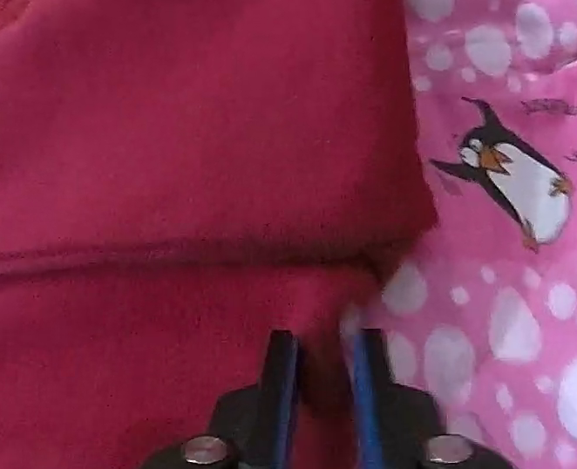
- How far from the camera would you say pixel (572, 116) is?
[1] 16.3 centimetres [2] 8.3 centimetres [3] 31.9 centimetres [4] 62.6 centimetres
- 1
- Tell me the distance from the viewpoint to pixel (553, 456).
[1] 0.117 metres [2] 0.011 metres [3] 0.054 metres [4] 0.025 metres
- 1
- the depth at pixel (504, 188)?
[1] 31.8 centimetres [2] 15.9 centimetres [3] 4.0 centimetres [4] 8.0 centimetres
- 2
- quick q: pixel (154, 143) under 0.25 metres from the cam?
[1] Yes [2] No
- 1
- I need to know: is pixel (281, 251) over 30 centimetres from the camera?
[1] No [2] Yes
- 1
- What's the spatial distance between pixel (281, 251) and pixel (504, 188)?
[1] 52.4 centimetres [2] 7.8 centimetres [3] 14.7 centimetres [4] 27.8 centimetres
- 2
